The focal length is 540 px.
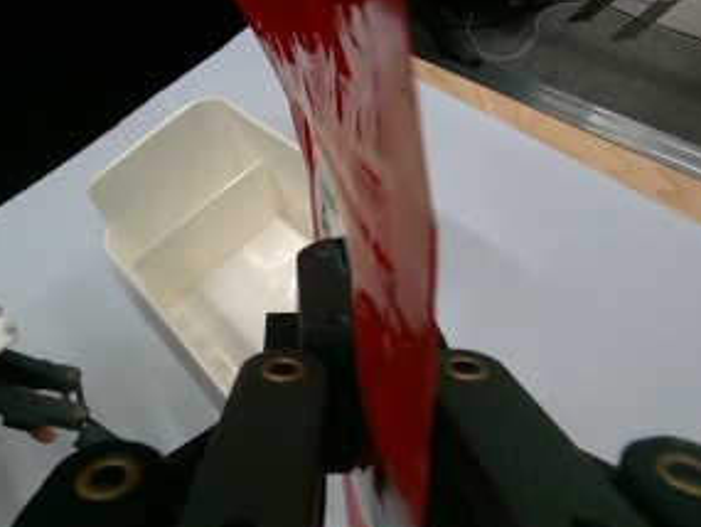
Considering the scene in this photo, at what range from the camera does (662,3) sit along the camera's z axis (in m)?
1.517

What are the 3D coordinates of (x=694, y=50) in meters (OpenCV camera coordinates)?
(0.856, -0.532, 1.397)

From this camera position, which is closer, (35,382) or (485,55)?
(35,382)

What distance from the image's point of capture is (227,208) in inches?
15.71

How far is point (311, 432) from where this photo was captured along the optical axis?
0.206ft

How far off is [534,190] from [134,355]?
1.086ft

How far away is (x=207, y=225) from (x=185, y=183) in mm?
58

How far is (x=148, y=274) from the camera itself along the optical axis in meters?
0.379

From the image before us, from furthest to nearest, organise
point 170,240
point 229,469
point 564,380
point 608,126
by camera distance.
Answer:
1. point 608,126
2. point 170,240
3. point 564,380
4. point 229,469

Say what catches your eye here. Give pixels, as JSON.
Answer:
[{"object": "packet", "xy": [370, 195]}]

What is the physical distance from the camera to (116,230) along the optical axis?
1.321 feet

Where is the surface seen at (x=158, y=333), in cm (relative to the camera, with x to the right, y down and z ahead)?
(-14.9, 5.5, 40.5)

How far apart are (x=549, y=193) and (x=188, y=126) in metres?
0.280

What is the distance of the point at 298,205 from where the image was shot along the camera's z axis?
42.4 centimetres

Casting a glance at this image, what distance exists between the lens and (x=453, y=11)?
162.4 centimetres

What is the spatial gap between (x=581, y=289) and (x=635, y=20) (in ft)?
4.753

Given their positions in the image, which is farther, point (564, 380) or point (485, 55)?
point (485, 55)

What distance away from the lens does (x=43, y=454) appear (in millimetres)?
369
